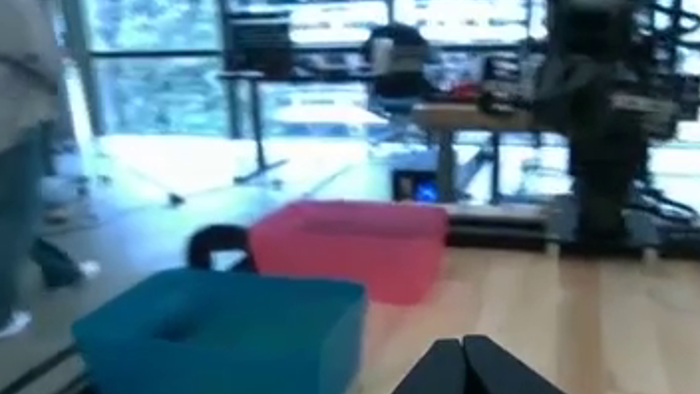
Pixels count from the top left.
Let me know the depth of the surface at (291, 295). About 0.52 metres from the camera.
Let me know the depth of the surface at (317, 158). About 4.18 metres from the camera.
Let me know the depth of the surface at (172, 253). About 3.06 metres from the camera.
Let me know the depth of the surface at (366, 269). About 0.62 metres from the camera.
